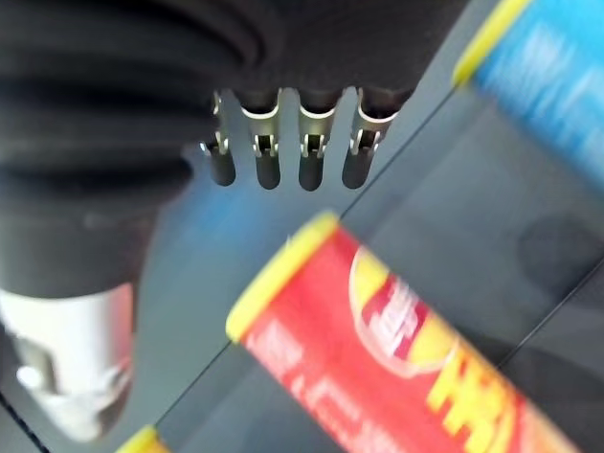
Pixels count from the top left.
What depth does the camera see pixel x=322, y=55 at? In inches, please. 2.4 in.
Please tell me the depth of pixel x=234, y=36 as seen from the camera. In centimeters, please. 5.0 cm.
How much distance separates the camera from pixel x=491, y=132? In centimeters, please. 29.0 cm.
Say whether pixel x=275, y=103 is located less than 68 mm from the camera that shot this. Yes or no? No.
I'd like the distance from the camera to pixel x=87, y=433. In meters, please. 0.094 m.
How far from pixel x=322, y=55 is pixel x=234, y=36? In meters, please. 0.018 m.
